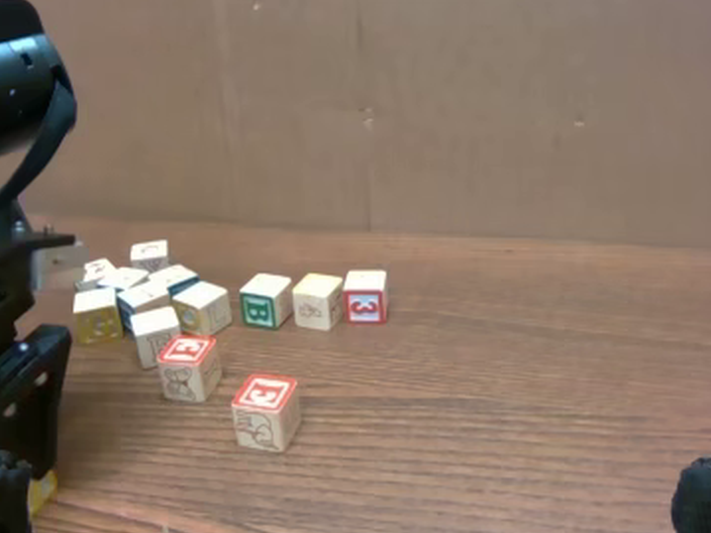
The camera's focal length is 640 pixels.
TCP to the blue-faced cube located at (266, 292) along tool axis (mm):
355
the blue-faced cube located at (266, 292) side-to-side offset (mm; positive means left):
+79
